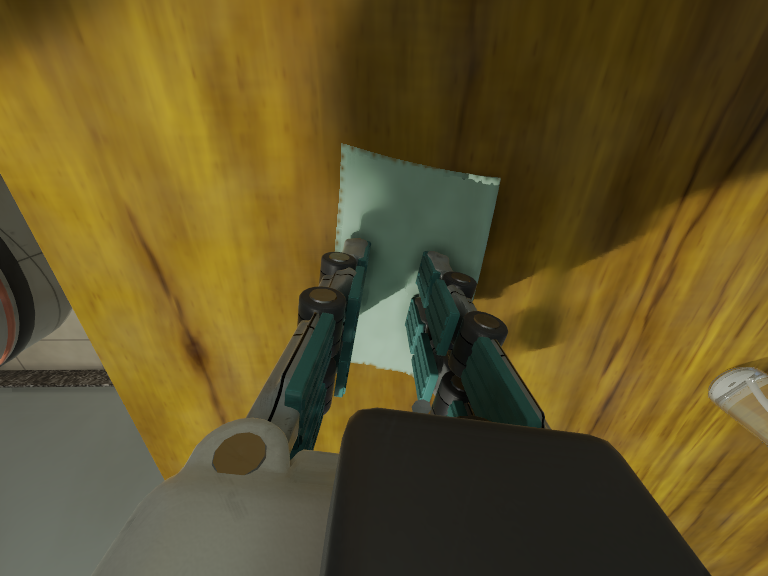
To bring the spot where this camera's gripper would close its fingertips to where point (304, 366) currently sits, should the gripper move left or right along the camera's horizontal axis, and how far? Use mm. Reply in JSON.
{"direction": "left", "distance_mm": 21}

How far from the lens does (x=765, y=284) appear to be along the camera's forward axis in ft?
0.577

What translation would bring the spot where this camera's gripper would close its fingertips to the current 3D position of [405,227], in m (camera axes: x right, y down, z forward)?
(0.008, -0.039, 0.005)

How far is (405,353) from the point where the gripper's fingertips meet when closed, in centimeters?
5.4

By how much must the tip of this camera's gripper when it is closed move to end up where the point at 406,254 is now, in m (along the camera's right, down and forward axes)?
(0.009, -0.026, 0.011)

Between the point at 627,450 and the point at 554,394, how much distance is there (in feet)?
0.330

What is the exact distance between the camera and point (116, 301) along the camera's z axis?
0.557 ft

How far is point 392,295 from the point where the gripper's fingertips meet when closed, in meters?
0.023

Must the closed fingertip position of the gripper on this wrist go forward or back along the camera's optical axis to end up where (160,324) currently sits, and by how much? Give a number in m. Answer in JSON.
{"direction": "forward", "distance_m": 0.028}

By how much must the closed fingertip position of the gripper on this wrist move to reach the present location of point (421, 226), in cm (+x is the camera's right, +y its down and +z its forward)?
(1.6, -3.9, 0.4)

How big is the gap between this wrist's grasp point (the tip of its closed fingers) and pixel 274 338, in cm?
8.1

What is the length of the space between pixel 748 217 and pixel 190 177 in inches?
11.08

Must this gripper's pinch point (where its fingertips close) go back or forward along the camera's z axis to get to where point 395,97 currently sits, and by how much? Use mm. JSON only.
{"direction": "back", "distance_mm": 21}

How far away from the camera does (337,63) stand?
12.3cm

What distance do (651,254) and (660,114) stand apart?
0.232 feet

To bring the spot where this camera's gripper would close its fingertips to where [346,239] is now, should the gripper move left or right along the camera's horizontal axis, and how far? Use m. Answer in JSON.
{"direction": "left", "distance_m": 0.022}

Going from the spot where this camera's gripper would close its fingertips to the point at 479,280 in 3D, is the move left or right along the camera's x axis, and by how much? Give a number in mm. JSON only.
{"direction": "right", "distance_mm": 51}

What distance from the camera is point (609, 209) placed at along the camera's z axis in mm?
153

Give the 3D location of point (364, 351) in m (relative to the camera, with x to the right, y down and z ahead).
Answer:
(-0.012, 0.040, 0.190)

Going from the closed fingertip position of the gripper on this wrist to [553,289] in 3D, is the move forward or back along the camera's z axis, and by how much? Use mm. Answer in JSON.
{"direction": "forward", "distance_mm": 24}
